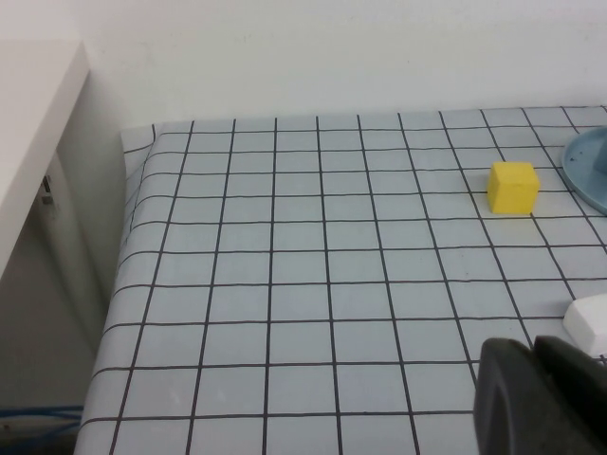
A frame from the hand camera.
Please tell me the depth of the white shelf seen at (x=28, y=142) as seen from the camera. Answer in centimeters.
51.9 centimetres
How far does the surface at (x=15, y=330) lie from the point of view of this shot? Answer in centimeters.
93.0 centimetres
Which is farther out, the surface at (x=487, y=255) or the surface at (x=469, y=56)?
the surface at (x=469, y=56)
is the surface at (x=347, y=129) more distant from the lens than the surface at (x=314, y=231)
yep
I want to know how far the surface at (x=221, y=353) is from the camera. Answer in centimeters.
45.5 centimetres
